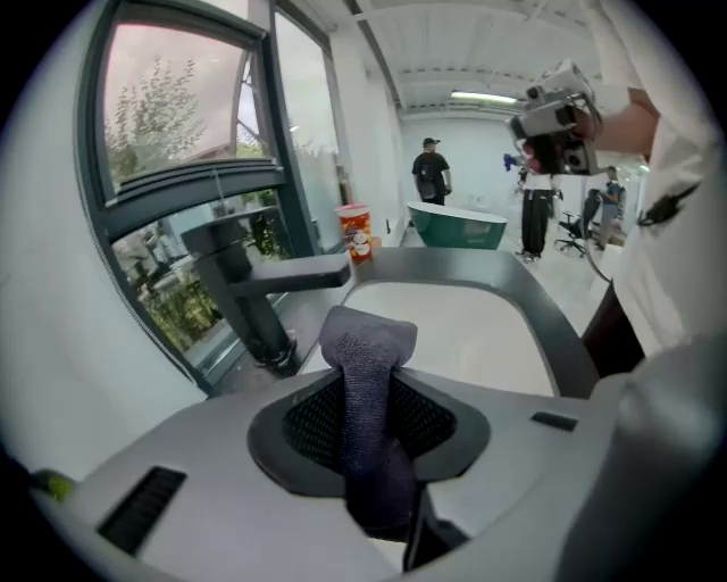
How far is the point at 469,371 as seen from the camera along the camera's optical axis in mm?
167

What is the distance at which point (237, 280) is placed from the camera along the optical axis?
139 mm

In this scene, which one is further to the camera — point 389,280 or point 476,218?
point 476,218

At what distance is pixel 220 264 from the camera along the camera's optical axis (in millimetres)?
125

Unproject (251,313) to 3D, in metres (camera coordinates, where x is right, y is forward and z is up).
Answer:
(-0.115, 0.157, -0.028)

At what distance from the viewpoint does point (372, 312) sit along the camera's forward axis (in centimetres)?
28.0

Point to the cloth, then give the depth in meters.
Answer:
(367, 388), 0.098 meters

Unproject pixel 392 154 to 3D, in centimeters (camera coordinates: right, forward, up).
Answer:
(39.4, 194.2, 176.6)

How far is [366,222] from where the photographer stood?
40.5 centimetres

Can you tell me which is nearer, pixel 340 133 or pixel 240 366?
pixel 240 366

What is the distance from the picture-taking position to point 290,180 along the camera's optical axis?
70.1 centimetres

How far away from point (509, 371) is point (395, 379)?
0.537ft

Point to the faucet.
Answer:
[252, 288]

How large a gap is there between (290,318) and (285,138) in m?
0.828

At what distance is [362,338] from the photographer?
10.9 centimetres

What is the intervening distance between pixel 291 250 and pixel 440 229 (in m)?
1.711

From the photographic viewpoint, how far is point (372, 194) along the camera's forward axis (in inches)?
56.36

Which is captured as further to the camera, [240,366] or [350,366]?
[240,366]

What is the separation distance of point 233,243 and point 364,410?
0.175m
